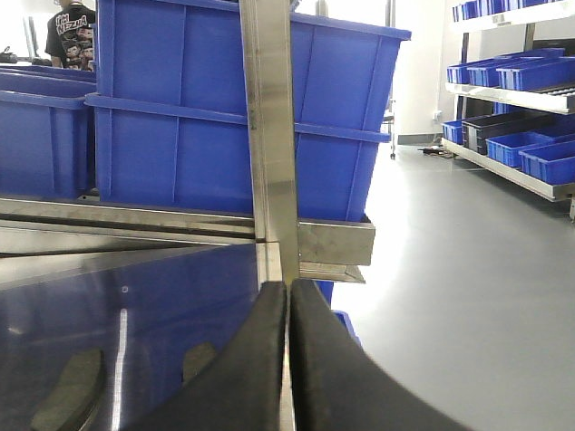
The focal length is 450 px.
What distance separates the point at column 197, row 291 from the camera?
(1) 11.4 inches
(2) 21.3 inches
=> (2) 21.3 inches
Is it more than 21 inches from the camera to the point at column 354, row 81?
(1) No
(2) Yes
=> (2) Yes
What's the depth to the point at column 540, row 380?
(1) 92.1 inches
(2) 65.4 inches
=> (2) 65.4 inches
